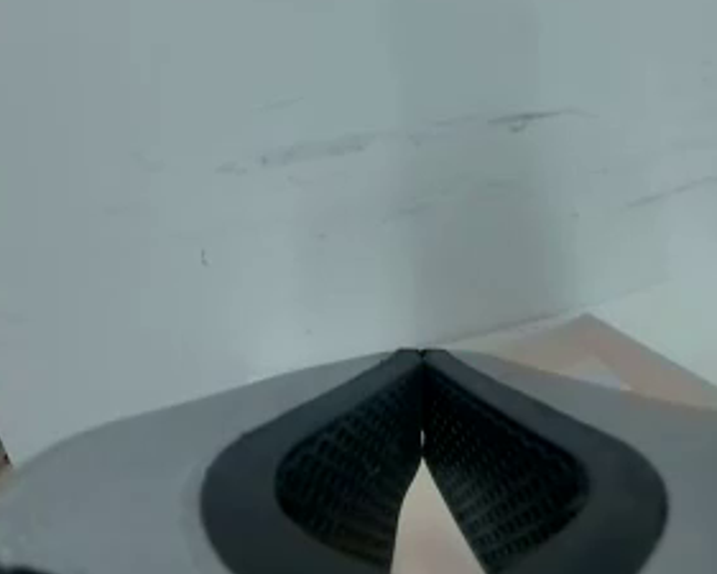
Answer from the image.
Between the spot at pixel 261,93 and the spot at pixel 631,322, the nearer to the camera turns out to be the spot at pixel 261,93.
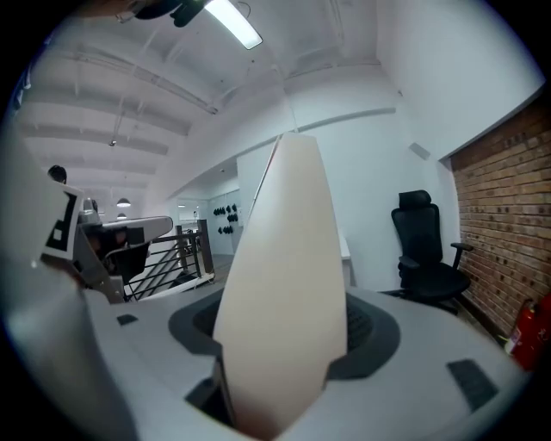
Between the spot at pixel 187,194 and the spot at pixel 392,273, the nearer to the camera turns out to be the spot at pixel 392,273.
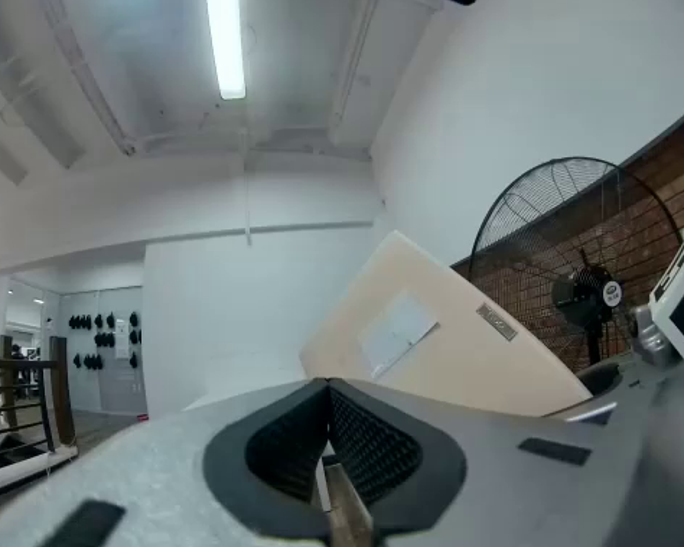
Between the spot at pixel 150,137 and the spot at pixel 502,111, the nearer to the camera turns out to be the spot at pixel 502,111.
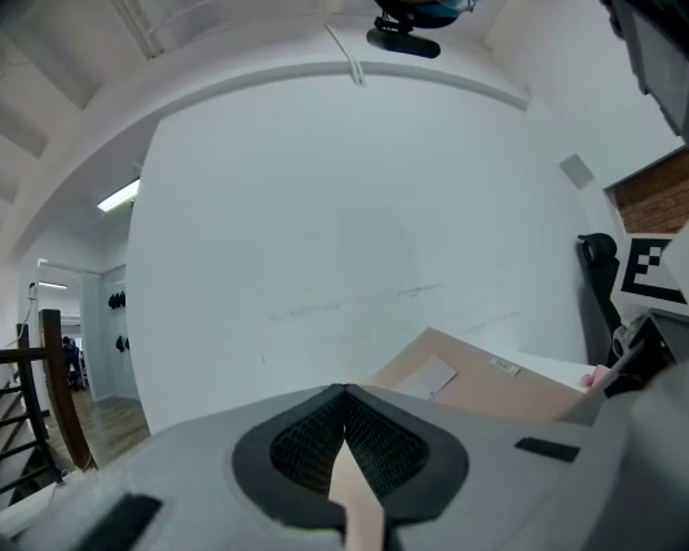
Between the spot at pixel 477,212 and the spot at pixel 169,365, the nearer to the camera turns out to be the spot at pixel 169,365.
